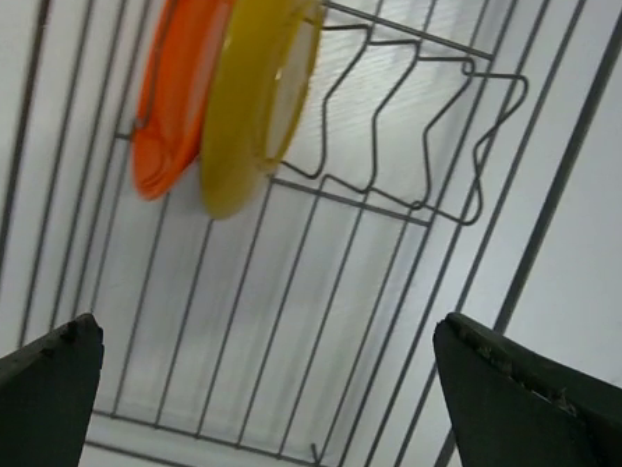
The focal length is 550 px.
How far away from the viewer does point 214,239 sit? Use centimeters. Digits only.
36.6
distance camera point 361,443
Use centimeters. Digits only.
41.5
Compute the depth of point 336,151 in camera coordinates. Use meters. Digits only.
0.360
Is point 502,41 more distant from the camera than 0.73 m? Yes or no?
no
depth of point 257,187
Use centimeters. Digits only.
28.2
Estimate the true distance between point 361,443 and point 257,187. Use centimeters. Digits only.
23.5
